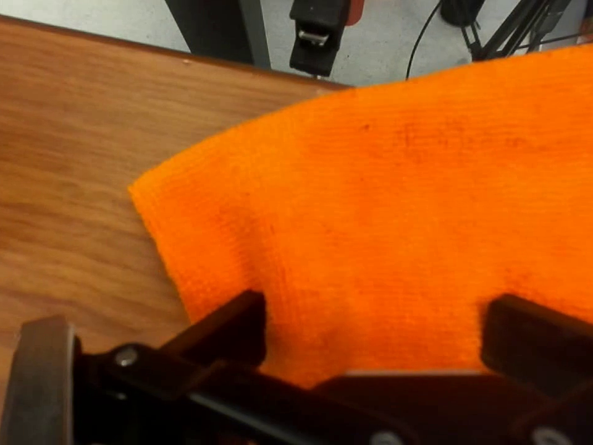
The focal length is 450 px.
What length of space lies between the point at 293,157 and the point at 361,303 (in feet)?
0.168

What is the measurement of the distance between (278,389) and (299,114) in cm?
9.1

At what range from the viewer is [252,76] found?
158mm

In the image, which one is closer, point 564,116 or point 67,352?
point 67,352

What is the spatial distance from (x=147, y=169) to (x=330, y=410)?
110 millimetres

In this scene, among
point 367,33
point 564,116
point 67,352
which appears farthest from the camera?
point 367,33

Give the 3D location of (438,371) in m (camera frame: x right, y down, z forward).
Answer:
(0.044, 0.046, 0.142)

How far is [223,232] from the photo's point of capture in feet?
0.481

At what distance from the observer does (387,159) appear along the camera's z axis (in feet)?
0.482

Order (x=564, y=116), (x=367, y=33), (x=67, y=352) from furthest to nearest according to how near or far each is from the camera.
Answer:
(x=367, y=33) → (x=564, y=116) → (x=67, y=352)

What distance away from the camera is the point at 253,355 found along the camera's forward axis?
0.304 ft

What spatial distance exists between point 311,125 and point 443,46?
110.5 centimetres

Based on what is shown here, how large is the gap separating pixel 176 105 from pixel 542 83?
0.118 m

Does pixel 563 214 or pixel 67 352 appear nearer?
pixel 67 352

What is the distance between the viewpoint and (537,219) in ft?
0.471

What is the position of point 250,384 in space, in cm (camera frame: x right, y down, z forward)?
(-0.9, 3.1, 8.7)

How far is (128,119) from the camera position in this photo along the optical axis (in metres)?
0.158

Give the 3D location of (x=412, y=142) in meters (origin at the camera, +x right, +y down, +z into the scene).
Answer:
(0.037, -0.025, 0.145)

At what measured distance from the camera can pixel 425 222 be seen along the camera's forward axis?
0.146 meters

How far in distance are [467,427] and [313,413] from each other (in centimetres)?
2.9

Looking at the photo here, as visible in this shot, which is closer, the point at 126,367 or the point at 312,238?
the point at 126,367

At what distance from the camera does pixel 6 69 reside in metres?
0.162

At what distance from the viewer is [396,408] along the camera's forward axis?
8.6 centimetres
